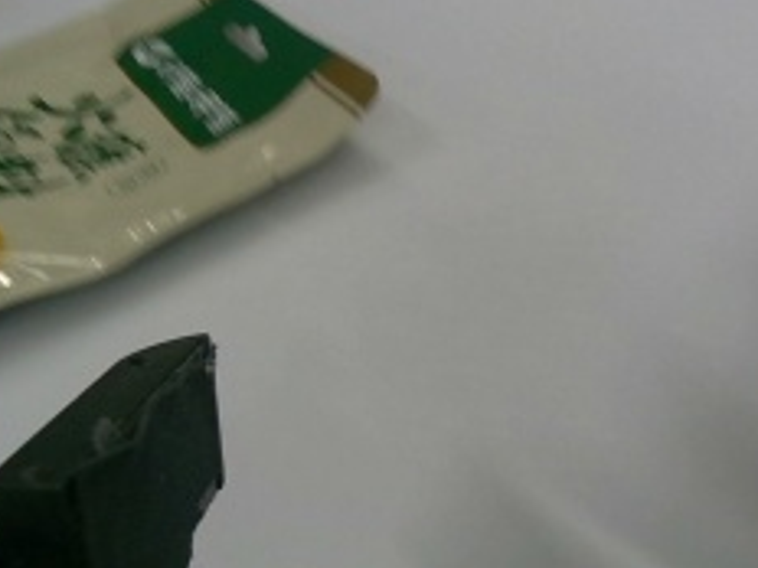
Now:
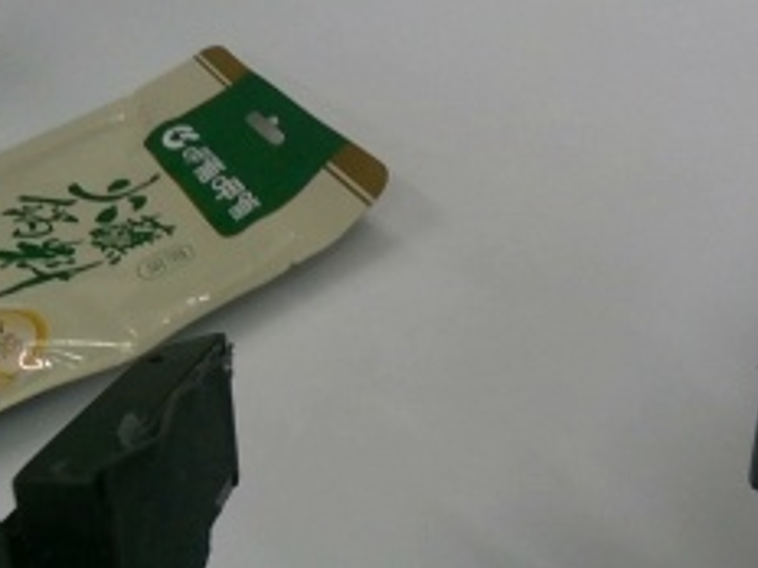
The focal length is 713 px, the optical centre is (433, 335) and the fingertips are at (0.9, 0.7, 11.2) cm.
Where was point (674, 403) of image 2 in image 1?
[682, 345]
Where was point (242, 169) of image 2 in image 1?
[220, 84]
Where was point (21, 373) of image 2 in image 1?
out of view
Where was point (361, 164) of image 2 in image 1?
[348, 74]
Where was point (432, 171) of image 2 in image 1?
[426, 87]
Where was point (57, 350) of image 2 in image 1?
[16, 265]
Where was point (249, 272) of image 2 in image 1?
[227, 187]
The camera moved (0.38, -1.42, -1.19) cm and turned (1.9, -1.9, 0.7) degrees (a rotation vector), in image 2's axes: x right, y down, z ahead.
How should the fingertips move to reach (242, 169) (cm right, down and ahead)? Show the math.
Match in image 1: (220, 84)
Lens distortion: small
Corrected for the turn = (220, 84) rotated by (-1.9, 1.9, -0.7) degrees = (245, 115)
Parallax in y = 115 - 169 = -54 px
Pixels from centre = 115 - 335 = -220 px
Depth = (focal length * move down - pixels from centre * move ahead) / parallax = (713 * (-1.42) - (-220) * (-1.19)) / (-54) = (-1012.46 - 261.8) / (-54) = -1274.26 / (-54) = 23.6 cm
Right of the camera = (x - centre x) * depth / focal length = (242 - 433) * 23.6 / 713 = -6.3 cm
Down from the camera = (y - centre y) * depth / focal length = (169 - 335) * 23.6 / 713 = -5.5 cm
From the fingertips = (right, down, depth) - fingertips = (-6.3, -5.5, 23.6) - (0.9, 0.7, 11.2) = (-7.2, -6.2, 12.4) cm
Would closing now pinch that exact spot? no
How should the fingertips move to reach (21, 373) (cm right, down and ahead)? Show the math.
Match in image 1: out of view, so can't triangulate
Depth by eye: about 18.1 cm
Right of the camera = (x - centre x) * depth / focal length = (21 - 433) * 18.1 / 713 = -10.5 cm
Down from the camera = (y - centre y) * depth / focal length = (373 - 335) * 18.1 / 713 = 1.0 cm
From the fingertips = (right, down, depth) - fingertips = (-10.5, 1.0, 18.1) - (0.9, 0.7, 11.2) = (-11.4, 0.3, 6.9) cm
Would closing now pinch that exact spot? no
